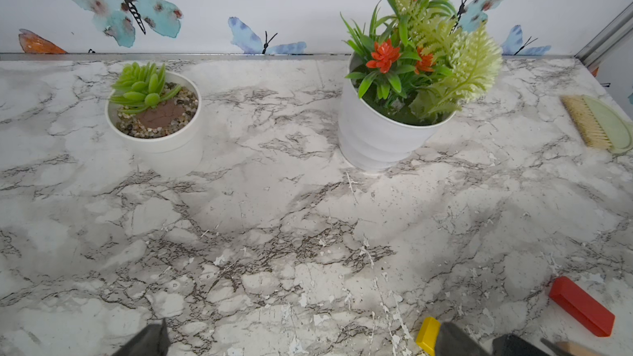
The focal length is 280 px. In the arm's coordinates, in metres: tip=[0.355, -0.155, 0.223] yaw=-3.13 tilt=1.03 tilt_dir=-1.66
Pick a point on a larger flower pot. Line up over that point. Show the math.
Larger flower pot: at (170, 154)
Where the gripper would land: (263, 350)
Error right in the picture ~ -0.112 m
Error up in the picture ~ 0.171 m
Picture right, in the arm's axes = (cos(yaw), sin(yaw)) = (cos(-3.13), sin(-3.13)) = (-1.000, -0.012)
Picture up, in the arm's axes = (-sin(yaw), cos(yaw)) = (0.012, -1.000)
Move = error right * picture right + error up * picture up = -0.112 * (-1.000, -0.012) + 0.171 * (0.012, -1.000) = (0.114, -0.170) m
New position = tip + move = (0.355, -0.155) + (0.114, -0.170) = (0.469, -0.325) m
Length of the move = sqrt(0.114**2 + (-0.170)**2) = 0.205 m
Lined up before moving (within 0.02 m)? 0.205 >= 0.02, so no
